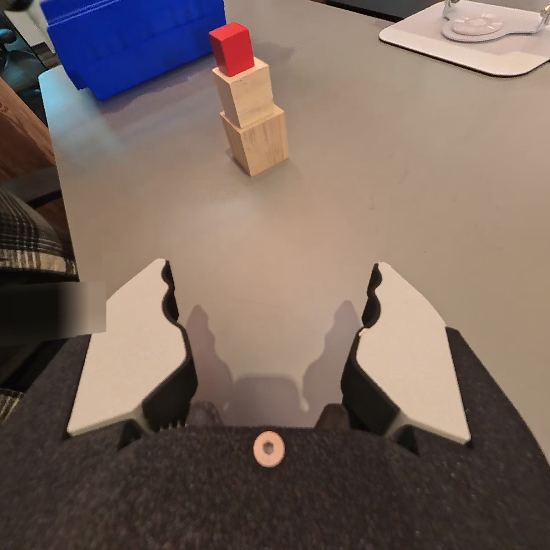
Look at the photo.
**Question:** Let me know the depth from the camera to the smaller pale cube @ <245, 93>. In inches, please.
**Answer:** 8.7in.

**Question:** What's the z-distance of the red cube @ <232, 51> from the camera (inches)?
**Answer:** 7.9in.

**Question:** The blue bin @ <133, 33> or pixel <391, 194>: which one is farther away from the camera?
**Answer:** The blue bin @ <133, 33>.

